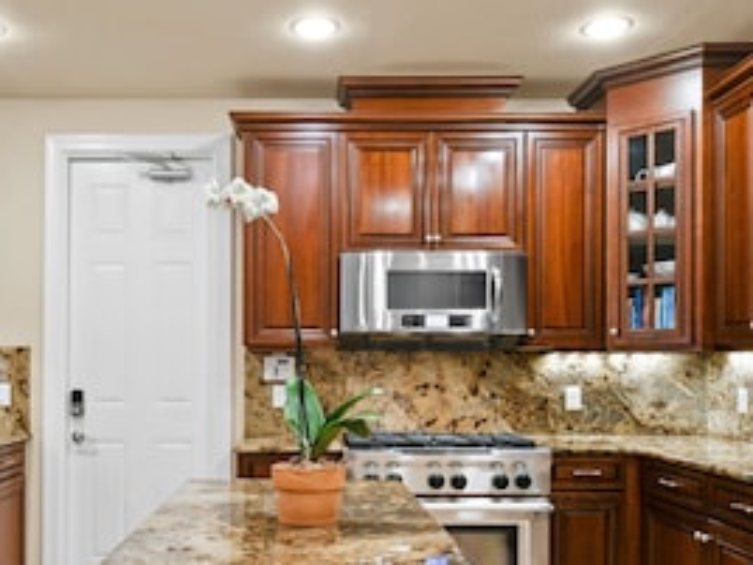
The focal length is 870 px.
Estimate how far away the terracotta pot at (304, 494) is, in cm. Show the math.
Opposite edges: (271, 478), (345, 478)
Real span ≈ 16.8 cm
Apparent span = 345 - 271 = 74 px
Distance = focal length * real span / apparent span = 870 * 16.8 / 74 = 197.5 cm
